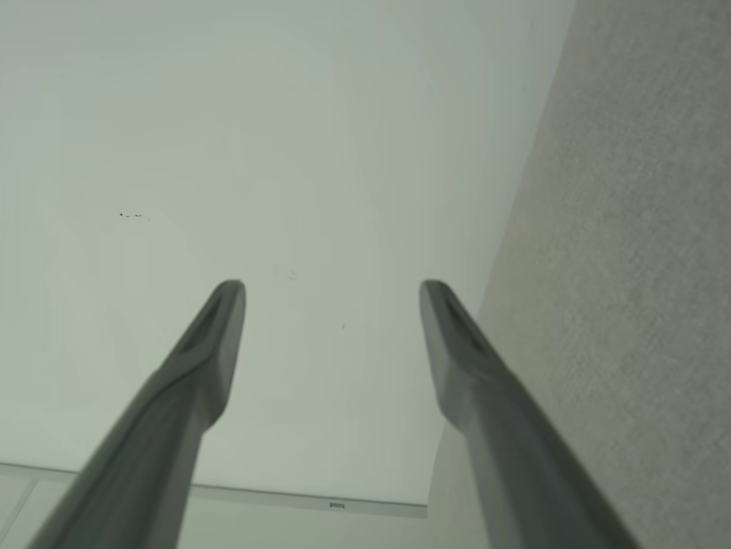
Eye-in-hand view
### What depth would a depth sensor at the camera report for the spot at pixel x=616, y=20, in mm?
That's 267 millimetres.

### What depth would a depth sensor at the camera report for the spot at pixel x=255, y=285, in mm?
That's 730 millimetres.

### What depth would a depth sensor at the camera report for the spot at pixel x=478, y=372, in mm?
That's 81 millimetres.

### What depth would a depth sensor at the camera report for the spot at pixel x=569, y=323, in mm?
That's 295 millimetres.

